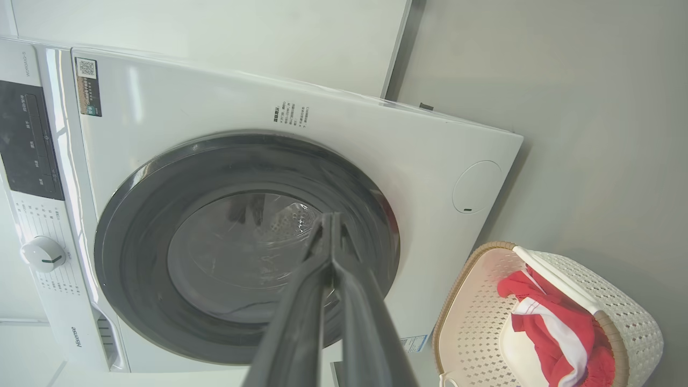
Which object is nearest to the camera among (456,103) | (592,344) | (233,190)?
(592,344)

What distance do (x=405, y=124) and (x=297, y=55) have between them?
63.4 cm

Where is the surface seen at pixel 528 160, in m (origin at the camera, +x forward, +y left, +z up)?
(0.487, -0.346, 0.095)

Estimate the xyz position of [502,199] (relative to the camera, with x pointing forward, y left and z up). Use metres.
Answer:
(0.538, -0.325, 0.025)

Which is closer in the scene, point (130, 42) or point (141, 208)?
point (141, 208)

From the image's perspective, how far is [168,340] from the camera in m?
0.479

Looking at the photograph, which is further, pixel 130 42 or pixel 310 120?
pixel 130 42

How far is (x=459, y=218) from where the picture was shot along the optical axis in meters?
0.521

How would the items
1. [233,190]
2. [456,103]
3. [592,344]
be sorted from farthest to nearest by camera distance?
[456,103]
[233,190]
[592,344]

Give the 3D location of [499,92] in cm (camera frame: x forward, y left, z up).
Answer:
(57.0, -33.9, 26.1)

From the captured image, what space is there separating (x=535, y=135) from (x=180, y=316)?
73.3 cm

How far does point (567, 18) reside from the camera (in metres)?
0.429

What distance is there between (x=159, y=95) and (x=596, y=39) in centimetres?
63.8

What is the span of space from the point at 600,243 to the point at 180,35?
3.663 ft

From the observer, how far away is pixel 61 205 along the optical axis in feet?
1.301

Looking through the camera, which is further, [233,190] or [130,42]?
[130,42]

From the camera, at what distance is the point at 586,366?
0.966ft

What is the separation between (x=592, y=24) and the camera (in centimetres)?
39.0

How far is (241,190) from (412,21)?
1.006 meters

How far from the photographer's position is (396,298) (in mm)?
583

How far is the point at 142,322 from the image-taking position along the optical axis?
45.0cm

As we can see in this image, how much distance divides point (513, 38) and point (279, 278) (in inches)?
27.65

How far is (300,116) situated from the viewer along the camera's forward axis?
387 millimetres
